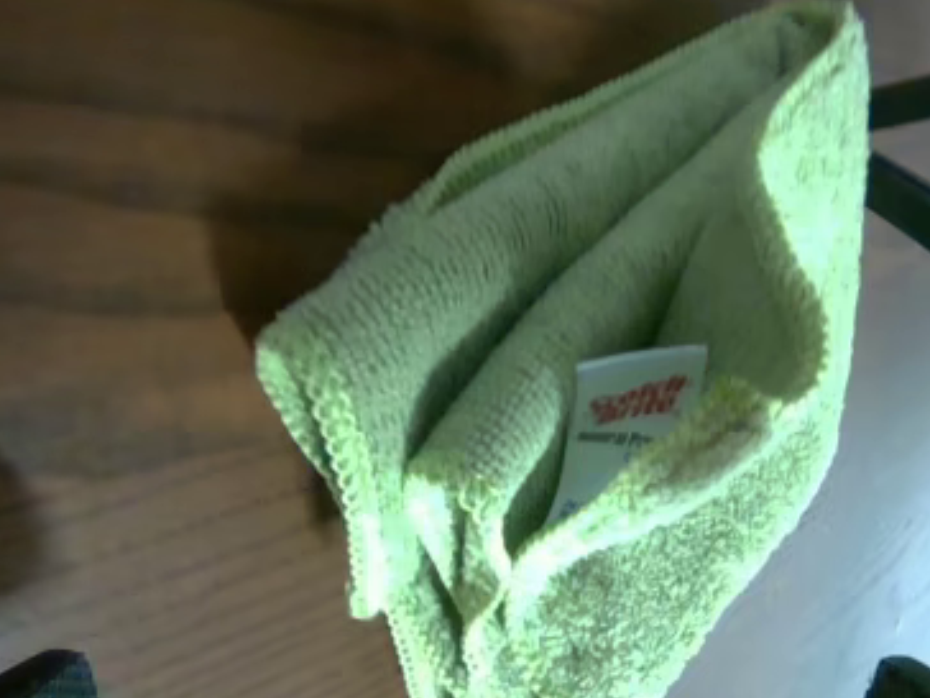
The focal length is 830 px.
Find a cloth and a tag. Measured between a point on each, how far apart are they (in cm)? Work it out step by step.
Cloth: at (637, 223), depth ≈ 12.9 cm
Tag: at (637, 387), depth ≈ 11.8 cm
Difference across the image ≈ 2.6 cm
Depth difference = 12.9 − 11.8 = 1.1 cm
Straight-line distance = √(difference across the image² + depth difference²) = √(2.6² + 1.1²) = 2.8 cm
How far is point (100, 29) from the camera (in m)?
0.096
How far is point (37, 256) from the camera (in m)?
0.097
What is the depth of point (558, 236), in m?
0.125
